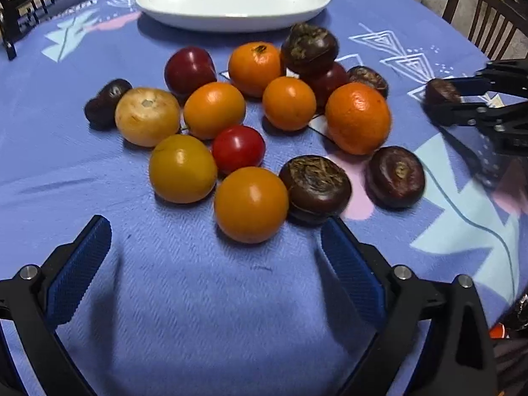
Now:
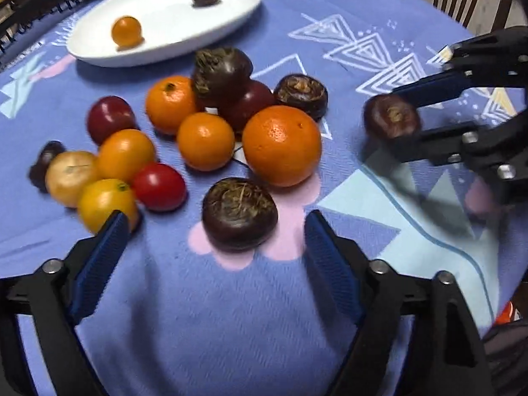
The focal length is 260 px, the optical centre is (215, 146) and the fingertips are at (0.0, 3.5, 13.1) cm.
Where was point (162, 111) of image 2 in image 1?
[251, 70]
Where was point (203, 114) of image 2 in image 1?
[292, 78]
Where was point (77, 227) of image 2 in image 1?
[137, 167]
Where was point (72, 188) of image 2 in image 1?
[148, 121]
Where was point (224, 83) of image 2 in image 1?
[316, 55]
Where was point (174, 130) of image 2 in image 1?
[259, 89]
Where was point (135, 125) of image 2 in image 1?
[216, 80]
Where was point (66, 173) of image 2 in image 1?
[143, 106]
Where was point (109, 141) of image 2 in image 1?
[198, 85]
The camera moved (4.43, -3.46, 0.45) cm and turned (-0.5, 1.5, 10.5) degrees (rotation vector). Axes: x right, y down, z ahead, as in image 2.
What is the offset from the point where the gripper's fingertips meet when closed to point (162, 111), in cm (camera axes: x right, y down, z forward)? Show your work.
Match in image 1: (251, 70)
Lens distortion: small
Corrected for the turn = (251, 70) rotated by (0.5, -1.5, -10.5) degrees = (230, 63)
Disparity in x = 230 - 162 = 68 px
Pixels from centre = 230 - 215 = 15 px
Depth = (focal length * move right - pixels from centre * move ahead) / disparity = (260 * 4.43 - 15 * 0.45) / 68 = (1151.8 - 6.75) / 68 = 1145.05 / 68 = 16.8 cm
Right of the camera = (x - centre x) * depth / focal length = (162 - 215) * 16.8 / 260 = -3.4 cm
Down from the camera = (y - centre y) * depth / focal length = (111 - 146) * 16.8 / 260 = -2.3 cm
From the fingertips = (right, down, depth) - fingertips = (-3.4, -2.3, 16.8) - (0.0, 3.5, 13.1) = (-3.4, -5.8, 3.7) cm
If I closed now, would that point be between the fingertips? no
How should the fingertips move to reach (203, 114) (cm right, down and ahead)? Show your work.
Match in image 1: (292, 78)
Lens distortion: small
Corrected for the turn = (292, 78) rotated by (0.5, -1.5, -10.5) degrees = (271, 64)
Disparity in x = 271 - 203 = 68 px
Pixels from centre = 271 - 215 = 56 px
Depth = (focal length * move right - pixels from centre * move ahead) / disparity = (260 * 4.43 - 56 * 0.45) / 68 = (1151.8 - 25.2) / 68 = 1126.6 / 68 = 16.6 cm
Right of the camera = (x - centre x) * depth / focal length = (203 - 215) * 16.6 / 260 = -0.8 cm
Down from the camera = (y - centre y) * depth / focal length = (114 - 146) * 16.6 / 260 = -2.0 cm
From the fingertips = (right, down, depth) - fingertips = (-0.8, -2.0, 16.6) - (0.0, 3.5, 13.1) = (-0.8, -5.5, 3.5) cm
If I closed now, would that point be between the fingertips? no
